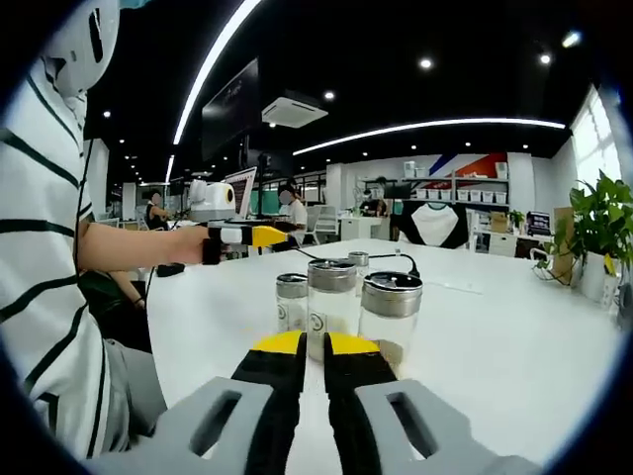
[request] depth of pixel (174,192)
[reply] Somewhere near 376.6 cm.
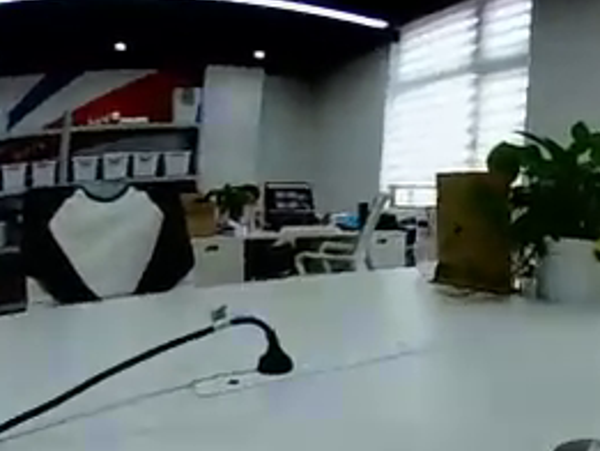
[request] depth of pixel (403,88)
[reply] Somewhere near 421.0 cm.
